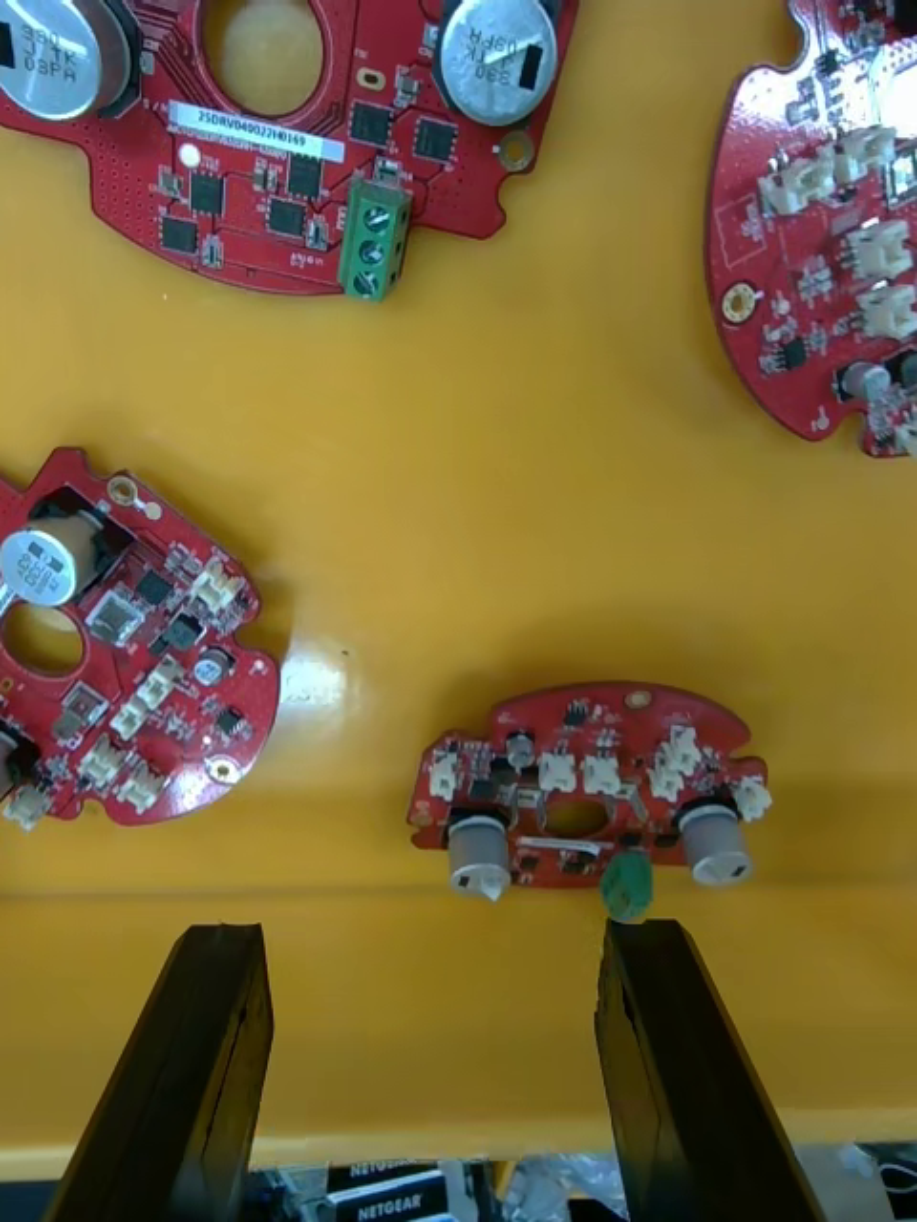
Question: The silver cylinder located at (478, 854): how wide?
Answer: About 0.015 m.

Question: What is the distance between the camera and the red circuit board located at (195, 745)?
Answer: About 0.174 m.

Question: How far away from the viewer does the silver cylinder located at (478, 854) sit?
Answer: About 0.190 m.

